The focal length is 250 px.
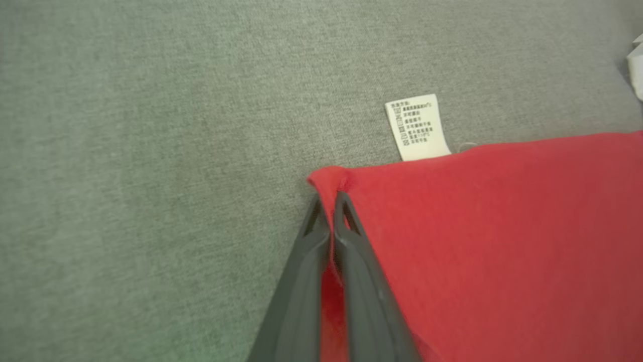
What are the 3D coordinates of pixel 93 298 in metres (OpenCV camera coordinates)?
(-0.076, 0.036, 0.076)

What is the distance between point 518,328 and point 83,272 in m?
0.168

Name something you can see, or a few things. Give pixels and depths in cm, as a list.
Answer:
- care label (417, 127): 12.1 cm

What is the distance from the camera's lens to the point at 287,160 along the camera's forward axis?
0.333 feet

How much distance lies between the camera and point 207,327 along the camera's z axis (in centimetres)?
8.2

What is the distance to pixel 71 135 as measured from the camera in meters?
0.085

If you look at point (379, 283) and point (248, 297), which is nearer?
point (379, 283)

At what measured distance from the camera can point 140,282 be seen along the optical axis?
8.0 cm

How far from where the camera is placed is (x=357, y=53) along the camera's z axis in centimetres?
12.5

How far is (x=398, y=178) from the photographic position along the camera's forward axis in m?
0.107

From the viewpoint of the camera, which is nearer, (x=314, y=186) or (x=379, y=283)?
(x=379, y=283)

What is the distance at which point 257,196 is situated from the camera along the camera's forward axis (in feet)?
0.313

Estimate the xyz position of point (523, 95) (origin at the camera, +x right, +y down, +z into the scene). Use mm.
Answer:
(128, -60, 151)

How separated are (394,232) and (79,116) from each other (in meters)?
0.130

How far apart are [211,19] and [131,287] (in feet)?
0.385

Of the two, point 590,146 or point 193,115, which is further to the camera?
point 590,146

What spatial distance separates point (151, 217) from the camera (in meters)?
0.085

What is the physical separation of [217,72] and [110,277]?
0.088m
